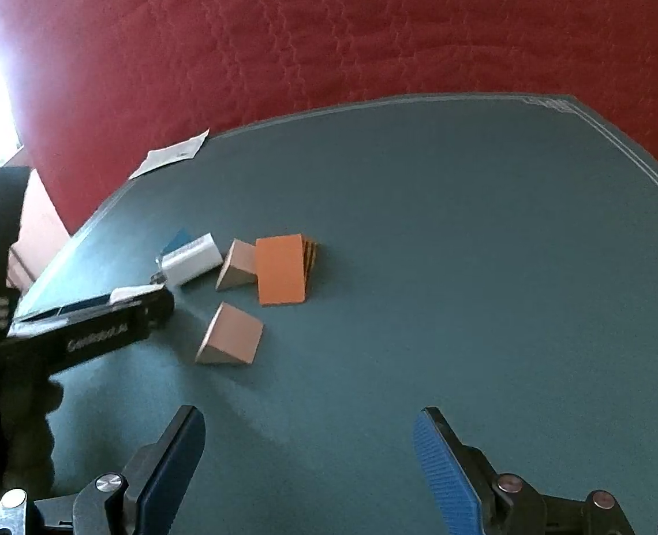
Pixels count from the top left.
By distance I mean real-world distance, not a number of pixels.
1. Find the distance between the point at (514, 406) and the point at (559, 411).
2.4 centimeters
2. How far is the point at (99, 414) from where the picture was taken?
18.8 centimeters
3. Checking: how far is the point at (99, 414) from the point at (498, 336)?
25.2 centimeters
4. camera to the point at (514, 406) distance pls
14.4 centimeters
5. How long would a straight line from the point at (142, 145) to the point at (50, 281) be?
44.1 centimeters
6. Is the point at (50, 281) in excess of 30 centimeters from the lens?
yes
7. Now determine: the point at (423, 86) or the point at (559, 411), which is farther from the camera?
the point at (423, 86)
